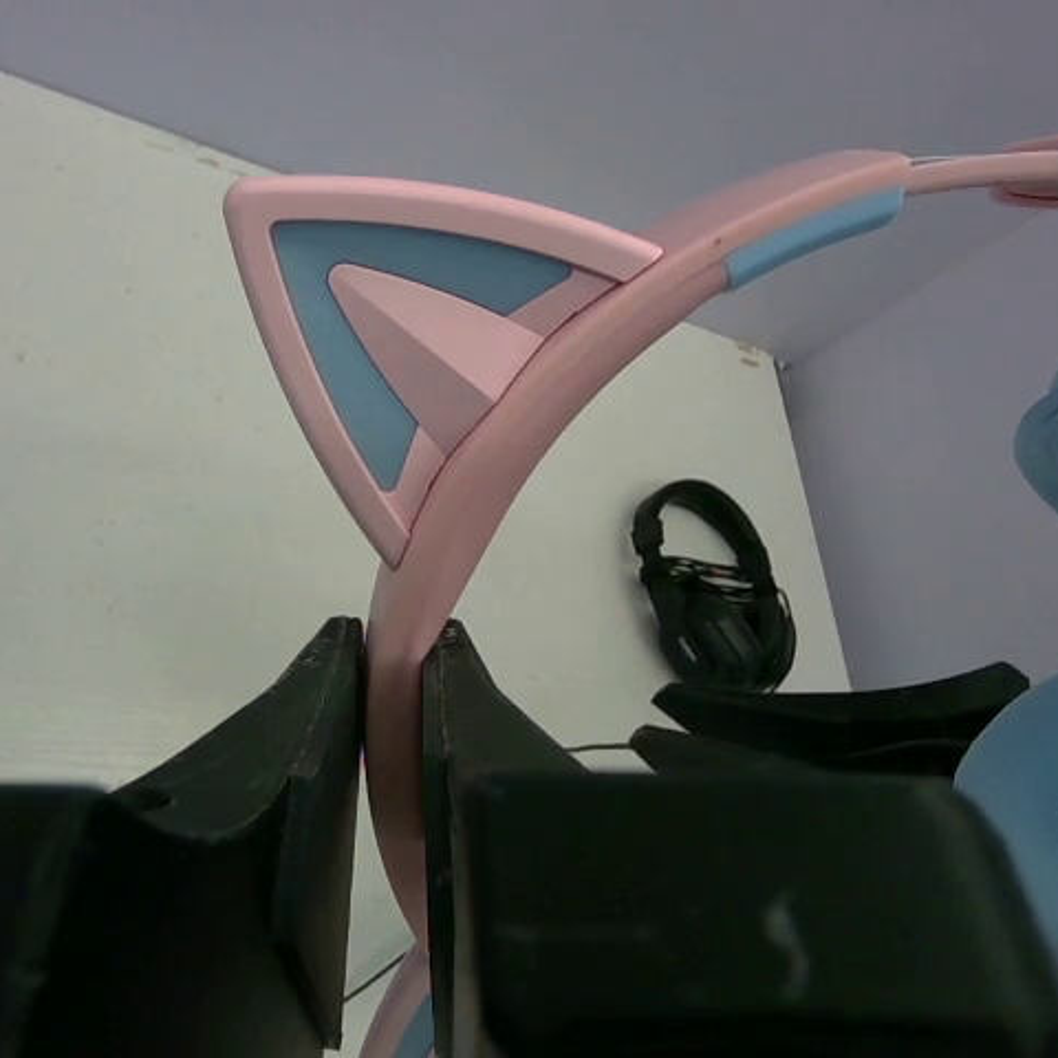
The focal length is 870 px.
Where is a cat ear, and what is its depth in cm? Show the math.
Location: (404, 298)
Edges: (258, 178), (504, 389)
Size in pixels = √((504 − 258)² + (389 − 178)²) = 324 px
Real size ≈ 4.1 cm
Depth = focal length × real size ÷ size in pixels = 870 × 4.1 ÷ 324 = 11.0 cm
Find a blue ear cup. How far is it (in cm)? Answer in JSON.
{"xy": [1045, 770], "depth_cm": 17.1}
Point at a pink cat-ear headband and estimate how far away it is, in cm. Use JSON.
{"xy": [444, 325], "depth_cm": 11.1}
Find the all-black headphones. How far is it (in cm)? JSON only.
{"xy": [721, 616], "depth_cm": 72.6}
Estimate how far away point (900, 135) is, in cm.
73.7
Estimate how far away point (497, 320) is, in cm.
11.1
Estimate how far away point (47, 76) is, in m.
0.64
